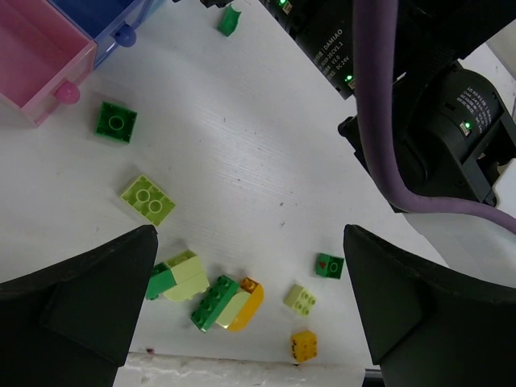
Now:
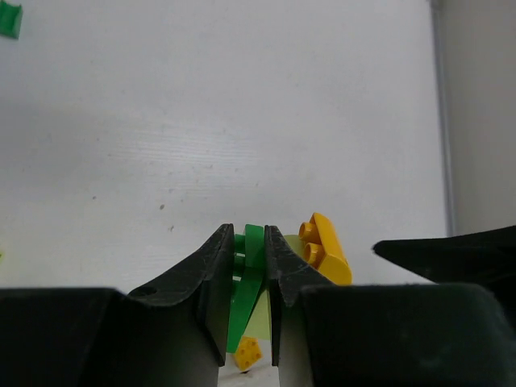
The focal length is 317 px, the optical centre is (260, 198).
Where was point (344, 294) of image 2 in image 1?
on the gripper
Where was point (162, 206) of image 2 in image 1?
[281, 204]
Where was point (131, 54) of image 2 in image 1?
[297, 72]
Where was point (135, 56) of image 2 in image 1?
[299, 74]
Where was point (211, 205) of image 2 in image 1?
[315, 215]
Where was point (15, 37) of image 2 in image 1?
[228, 35]
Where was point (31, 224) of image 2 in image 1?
[191, 186]
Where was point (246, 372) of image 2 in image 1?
[298, 364]
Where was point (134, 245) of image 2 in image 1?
[253, 228]
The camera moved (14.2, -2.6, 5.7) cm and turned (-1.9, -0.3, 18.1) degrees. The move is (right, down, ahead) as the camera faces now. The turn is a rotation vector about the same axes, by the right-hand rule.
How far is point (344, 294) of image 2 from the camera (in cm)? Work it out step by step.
Match in image 1: it moves with the camera, so can't triangulate
Estimated depth ≈ 3.4 cm
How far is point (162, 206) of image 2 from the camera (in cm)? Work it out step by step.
Match in image 1: (281, 204)
Lens distortion: small
Corrected for the turn = (281, 204) rotated by (1.9, 0.3, -18.1) degrees = (282, 187)
Parallax in x = 282 - 162 = 120 px
Pixels from centre = 282 - 260 = 22 px
Depth = (focal length * move right - pixels from centre * move ahead) / parallax = (317 * 14.2 - 22 * 5.7) / 120 = (4501.4 - 125.4) / 120 = 4376 / 120 = 36.5 cm
